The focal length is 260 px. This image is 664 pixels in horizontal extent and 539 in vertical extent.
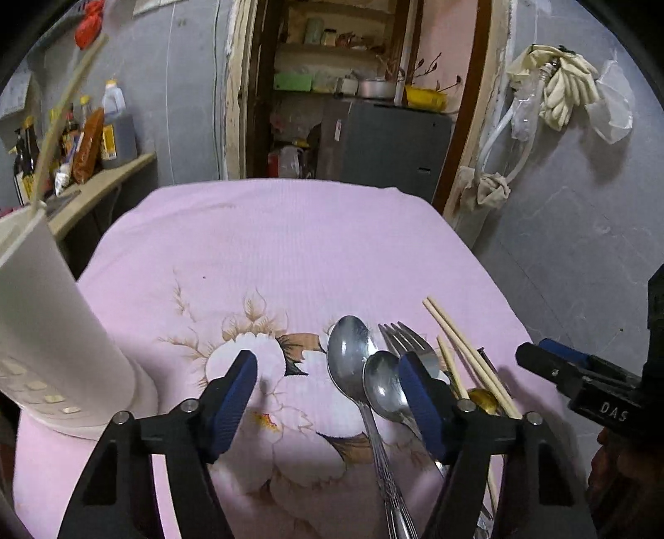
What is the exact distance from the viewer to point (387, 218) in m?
0.317

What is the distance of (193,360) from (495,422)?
167 mm

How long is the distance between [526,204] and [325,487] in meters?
0.822

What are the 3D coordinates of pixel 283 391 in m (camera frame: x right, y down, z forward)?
(-0.026, 0.061, 0.142)

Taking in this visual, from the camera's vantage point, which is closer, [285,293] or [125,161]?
[285,293]

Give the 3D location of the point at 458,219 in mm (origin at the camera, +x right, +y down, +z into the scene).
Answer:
(445, -236, 770)

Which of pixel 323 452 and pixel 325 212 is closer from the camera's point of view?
pixel 323 452

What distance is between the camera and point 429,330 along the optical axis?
0.194 metres

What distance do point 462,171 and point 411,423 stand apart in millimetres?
730

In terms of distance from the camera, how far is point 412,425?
0.133m

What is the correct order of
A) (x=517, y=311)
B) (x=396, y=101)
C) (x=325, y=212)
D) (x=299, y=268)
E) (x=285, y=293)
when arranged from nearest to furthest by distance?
1. (x=285, y=293)
2. (x=299, y=268)
3. (x=325, y=212)
4. (x=517, y=311)
5. (x=396, y=101)

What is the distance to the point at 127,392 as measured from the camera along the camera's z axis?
0.099m

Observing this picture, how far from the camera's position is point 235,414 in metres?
0.086

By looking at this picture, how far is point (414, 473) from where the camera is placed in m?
0.108

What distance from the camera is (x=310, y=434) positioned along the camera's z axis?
12.5 centimetres

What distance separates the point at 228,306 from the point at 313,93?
1.835 m

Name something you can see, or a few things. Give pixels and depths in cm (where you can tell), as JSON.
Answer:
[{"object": "pink-clothed desk", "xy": [291, 249], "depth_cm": 23.9}, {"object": "white plastic holder", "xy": [46, 332]}, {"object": "steel spoons", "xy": [357, 365], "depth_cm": 15.2}]

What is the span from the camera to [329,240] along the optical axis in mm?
259
